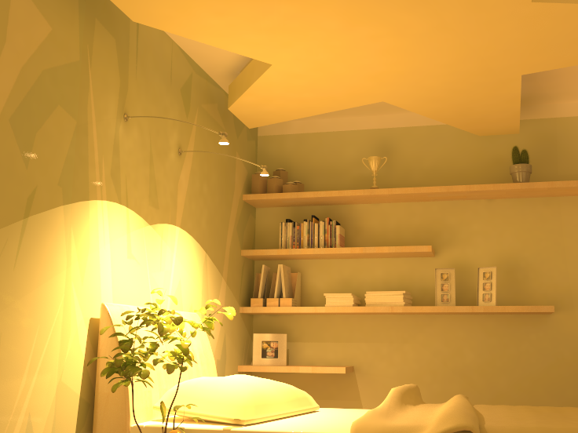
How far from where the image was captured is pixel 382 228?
4.99m

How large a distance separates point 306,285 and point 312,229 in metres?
0.45

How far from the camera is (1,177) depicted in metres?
2.53

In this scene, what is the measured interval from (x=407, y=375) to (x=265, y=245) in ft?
4.57

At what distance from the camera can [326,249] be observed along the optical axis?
4761 mm

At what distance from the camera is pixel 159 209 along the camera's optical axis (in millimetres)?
3719

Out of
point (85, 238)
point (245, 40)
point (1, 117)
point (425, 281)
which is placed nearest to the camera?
point (1, 117)

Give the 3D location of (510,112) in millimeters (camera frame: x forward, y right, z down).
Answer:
(4276, 1378, -647)

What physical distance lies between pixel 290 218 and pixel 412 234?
912mm

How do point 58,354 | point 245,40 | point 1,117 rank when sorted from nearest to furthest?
point 1,117, point 58,354, point 245,40

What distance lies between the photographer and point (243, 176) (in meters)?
5.04

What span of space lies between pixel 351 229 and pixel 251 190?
78 cm

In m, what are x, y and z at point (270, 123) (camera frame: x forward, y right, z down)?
(4.60, -0.12, -0.61)

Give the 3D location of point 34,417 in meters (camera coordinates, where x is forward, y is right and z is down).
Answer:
(2.65, -0.95, 0.76)

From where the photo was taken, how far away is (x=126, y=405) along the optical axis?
2936mm

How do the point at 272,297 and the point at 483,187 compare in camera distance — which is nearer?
the point at 483,187

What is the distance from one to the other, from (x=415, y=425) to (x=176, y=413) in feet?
3.42

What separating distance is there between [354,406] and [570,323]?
5.12ft

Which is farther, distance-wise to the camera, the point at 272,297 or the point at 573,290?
the point at 272,297

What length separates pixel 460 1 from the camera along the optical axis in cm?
292

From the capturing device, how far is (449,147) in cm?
496

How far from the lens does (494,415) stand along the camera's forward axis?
2978 millimetres
